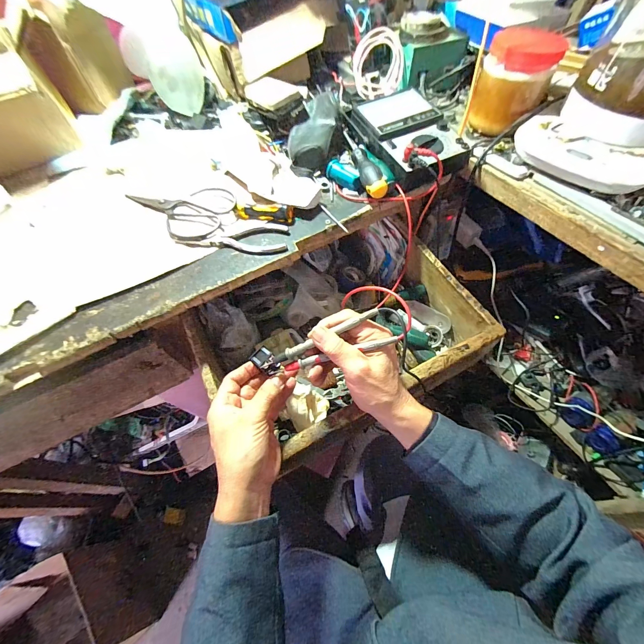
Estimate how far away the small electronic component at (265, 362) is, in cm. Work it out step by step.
Opposite edges: (255, 351), (277, 373)
Actual size across the view ≈ 3.7 cm
Apparent size = sqrt((277 - 255)^2 + (373 - 351)^2) = 31 px
Focal length ≈ 300 px
Depth = focal length * actual size / apparent size = 300 * 3.7 / 31 = 35.8 cm
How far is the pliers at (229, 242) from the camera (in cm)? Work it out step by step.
Opposite edges: (171, 237), (288, 230)
Actual size across the view ≈ 16.0 cm
Apparent size = sqrt((288 - 171)^2 + (237 - 230)^2) = 117 px
Depth = focal length * actual size / apparent size = 300 * 16.0 / 117 = 41.0 cm
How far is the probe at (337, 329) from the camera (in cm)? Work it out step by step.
Opposite edges: (276, 362), (378, 312)
Actual size across the view ≈ 12.4 cm
Apparent size = sqrt((378 - 276)^2 + (362 - 312)^2) = 114 px
Depth = focal length * actual size / apparent size = 300 * 12.4 / 114 = 32.6 cm
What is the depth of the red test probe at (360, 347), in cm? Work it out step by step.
Opposite edges: (284, 369), (398, 338)
Actual size across the view ≈ 12.8 cm
Apparent size = sqrt((398 - 284)^2 + (369 - 338)^2) = 118 px
Depth = focal length * actual size / apparent size = 300 * 12.8 / 118 = 32.5 cm
